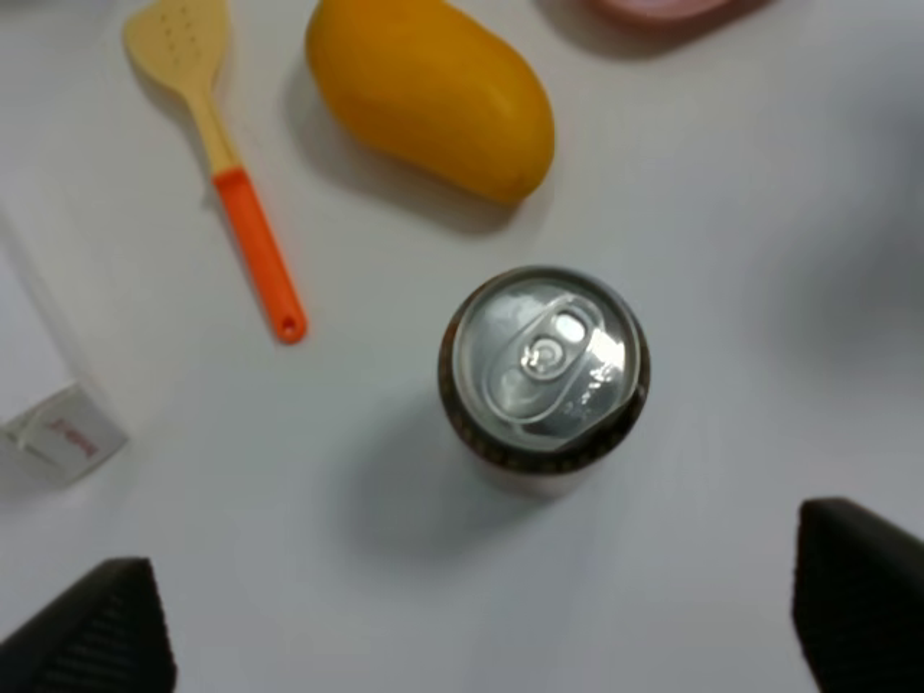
<question>In this image, is the can at column 543, row 352 narrower than 0.036m? Answer in JSON.</question>
<answer>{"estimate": false}</answer>
<question>ok so the smooth mango at column 415, row 78 and the can at column 543, row 352, which one is further away from the camera in this shot
Answer in JSON.</question>
<answer>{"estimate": "smooth mango"}</answer>
